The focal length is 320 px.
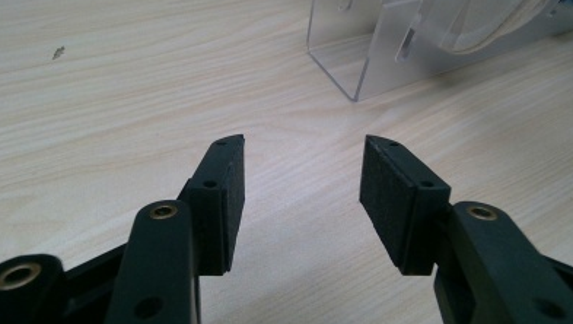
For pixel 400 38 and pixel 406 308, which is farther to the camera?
pixel 400 38

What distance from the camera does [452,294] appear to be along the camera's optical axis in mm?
70

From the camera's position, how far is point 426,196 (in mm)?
77

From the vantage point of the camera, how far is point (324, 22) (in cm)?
23.6

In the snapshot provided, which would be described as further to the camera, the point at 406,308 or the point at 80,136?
the point at 80,136

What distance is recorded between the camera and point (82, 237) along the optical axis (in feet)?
0.483

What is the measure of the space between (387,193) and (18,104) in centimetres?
22.6

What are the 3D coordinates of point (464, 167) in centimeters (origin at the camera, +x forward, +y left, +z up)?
(19.0, -10.6, -0.3)

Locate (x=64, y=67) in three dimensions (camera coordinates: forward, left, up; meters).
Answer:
(0.217, 0.155, 0.066)

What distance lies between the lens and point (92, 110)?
7.72 inches

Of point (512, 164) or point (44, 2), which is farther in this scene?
point (44, 2)

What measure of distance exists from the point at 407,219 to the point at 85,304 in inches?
2.90

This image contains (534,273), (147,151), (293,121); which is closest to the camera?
(534,273)

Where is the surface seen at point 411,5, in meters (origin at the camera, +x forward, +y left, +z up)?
(0.171, -0.068, 0.085)

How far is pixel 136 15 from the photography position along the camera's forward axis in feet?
0.865

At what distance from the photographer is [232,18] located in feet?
0.890

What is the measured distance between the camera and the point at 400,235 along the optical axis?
84 millimetres

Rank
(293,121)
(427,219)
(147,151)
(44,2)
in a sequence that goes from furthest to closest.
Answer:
(44,2) → (293,121) → (147,151) → (427,219)

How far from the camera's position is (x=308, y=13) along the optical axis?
284mm

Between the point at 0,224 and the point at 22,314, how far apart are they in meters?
0.138

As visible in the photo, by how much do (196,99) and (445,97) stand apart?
0.175 m

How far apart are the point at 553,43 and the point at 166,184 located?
34.5cm

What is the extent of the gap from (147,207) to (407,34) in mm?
176
